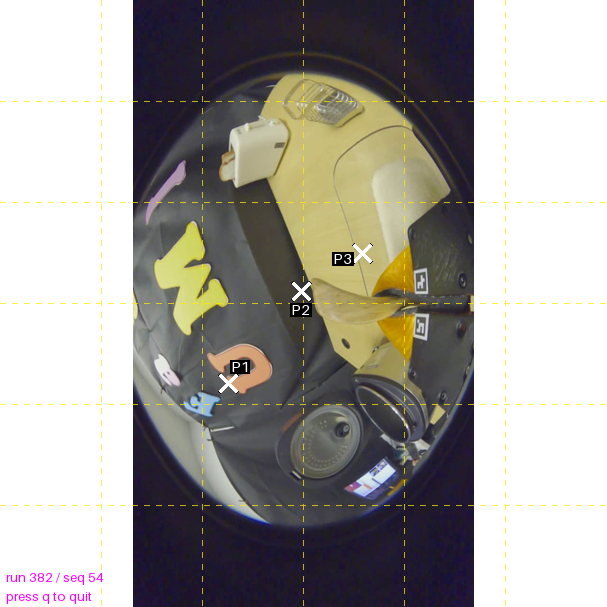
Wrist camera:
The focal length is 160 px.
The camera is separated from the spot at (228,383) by 60.1 centimeters.
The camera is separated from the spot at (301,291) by 69.2 centimeters.
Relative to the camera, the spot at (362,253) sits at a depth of 32.0 centimeters.
